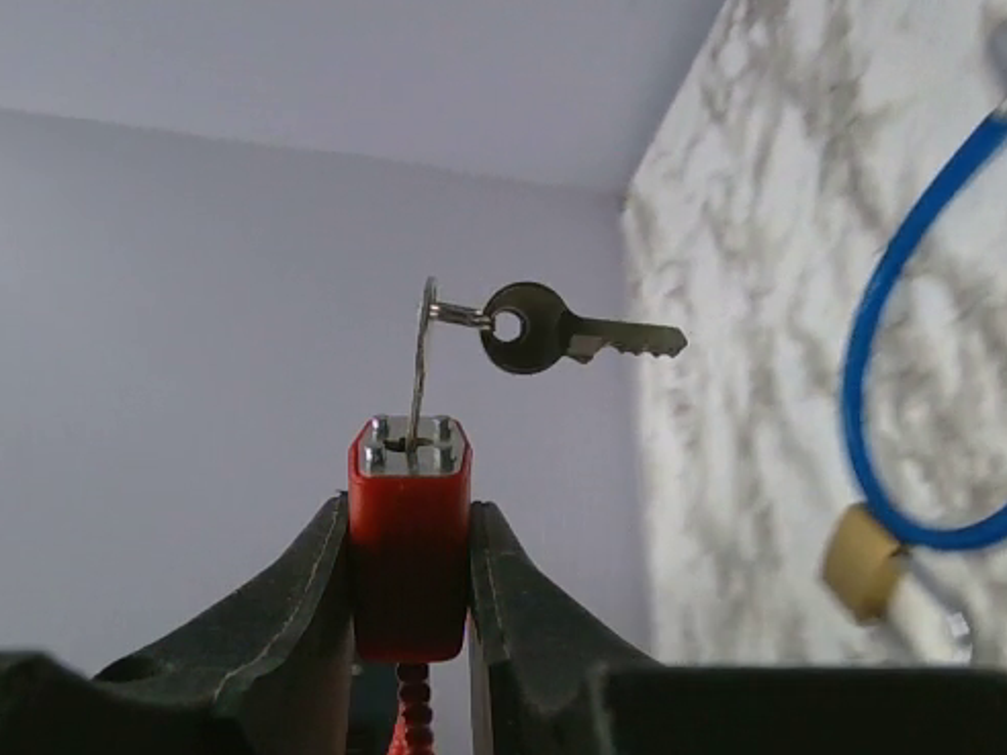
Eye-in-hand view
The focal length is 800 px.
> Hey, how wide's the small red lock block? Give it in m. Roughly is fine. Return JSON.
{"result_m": 0.02}
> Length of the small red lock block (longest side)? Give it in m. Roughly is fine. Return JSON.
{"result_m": 0.03}
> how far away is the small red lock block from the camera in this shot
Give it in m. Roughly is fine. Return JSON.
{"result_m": 0.12}
